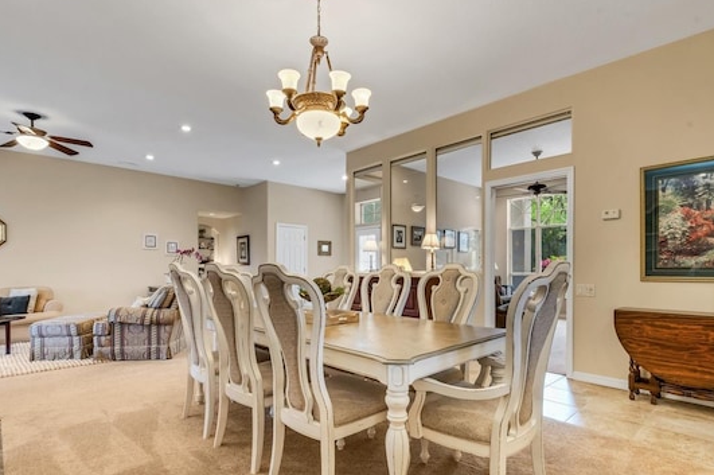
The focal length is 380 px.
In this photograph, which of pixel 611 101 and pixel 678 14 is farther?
pixel 611 101

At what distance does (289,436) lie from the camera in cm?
259

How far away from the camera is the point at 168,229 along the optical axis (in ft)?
26.2

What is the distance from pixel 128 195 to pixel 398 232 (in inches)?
212

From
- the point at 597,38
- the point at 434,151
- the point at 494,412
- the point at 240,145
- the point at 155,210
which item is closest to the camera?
the point at 494,412

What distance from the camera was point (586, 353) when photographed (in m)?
3.71

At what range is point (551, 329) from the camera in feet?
5.76

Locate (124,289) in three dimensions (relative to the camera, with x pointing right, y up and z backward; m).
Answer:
(-4.42, -1.00, -7.34)

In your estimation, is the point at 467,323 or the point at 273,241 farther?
the point at 273,241

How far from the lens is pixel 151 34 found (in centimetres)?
319

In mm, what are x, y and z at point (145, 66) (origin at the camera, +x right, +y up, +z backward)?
(-2004, 1618, -3720)

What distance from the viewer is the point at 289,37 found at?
3.22 m

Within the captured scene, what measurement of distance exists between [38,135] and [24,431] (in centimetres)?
359

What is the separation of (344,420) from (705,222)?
334 centimetres

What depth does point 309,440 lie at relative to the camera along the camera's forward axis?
2.51 m

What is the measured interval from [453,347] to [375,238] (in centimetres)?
521

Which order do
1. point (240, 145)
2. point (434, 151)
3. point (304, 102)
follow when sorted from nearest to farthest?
point (304, 102), point (434, 151), point (240, 145)

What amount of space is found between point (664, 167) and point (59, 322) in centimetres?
674

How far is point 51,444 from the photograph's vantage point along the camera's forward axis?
2.49 m

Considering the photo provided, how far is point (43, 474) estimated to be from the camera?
2133 mm

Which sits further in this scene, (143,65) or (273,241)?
(273,241)

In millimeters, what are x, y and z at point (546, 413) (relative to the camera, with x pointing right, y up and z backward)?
(1474, -1371, -2941)

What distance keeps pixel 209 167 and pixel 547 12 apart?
20.7 ft
